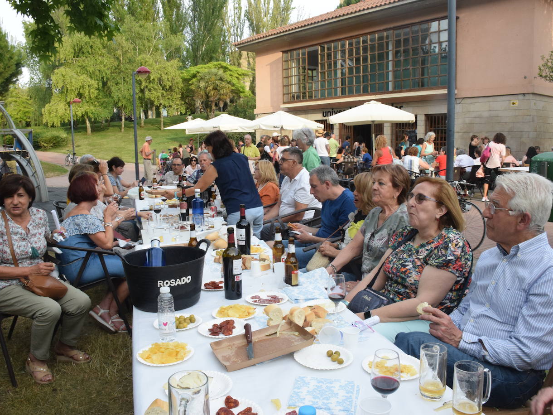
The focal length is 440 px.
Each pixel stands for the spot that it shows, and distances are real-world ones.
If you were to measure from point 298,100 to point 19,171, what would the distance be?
14.5 metres

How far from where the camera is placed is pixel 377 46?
20.5 m

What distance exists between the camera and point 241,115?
3826 cm

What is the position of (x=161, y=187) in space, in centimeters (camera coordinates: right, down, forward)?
(-219, -39, 837)

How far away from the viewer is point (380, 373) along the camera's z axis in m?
1.49

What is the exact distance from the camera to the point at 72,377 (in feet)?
11.3

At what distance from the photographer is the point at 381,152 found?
34.9ft

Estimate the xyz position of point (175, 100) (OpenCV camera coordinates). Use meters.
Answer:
(-9.00, -9.55, 39.30)

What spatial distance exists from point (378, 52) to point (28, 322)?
1945 centimetres

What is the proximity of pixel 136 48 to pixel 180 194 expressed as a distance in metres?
35.8

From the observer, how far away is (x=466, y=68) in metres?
17.9

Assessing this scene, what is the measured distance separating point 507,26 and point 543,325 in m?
17.9

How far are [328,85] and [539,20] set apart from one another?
947 centimetres

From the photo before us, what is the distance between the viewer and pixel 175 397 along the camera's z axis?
1.20m

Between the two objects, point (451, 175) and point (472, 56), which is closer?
point (451, 175)

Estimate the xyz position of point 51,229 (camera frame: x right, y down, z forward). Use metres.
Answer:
(-4.24, 0.40, 8.22)

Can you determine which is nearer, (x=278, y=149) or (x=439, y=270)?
(x=439, y=270)

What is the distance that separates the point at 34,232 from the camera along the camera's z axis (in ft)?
11.7

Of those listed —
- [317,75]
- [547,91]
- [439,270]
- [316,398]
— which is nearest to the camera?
[316,398]

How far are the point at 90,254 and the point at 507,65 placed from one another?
688 inches

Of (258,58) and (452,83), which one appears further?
(258,58)

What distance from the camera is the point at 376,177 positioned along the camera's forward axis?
349 centimetres

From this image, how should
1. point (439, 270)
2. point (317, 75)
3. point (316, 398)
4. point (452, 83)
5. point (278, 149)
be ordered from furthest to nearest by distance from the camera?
point (317, 75) → point (278, 149) → point (452, 83) → point (439, 270) → point (316, 398)
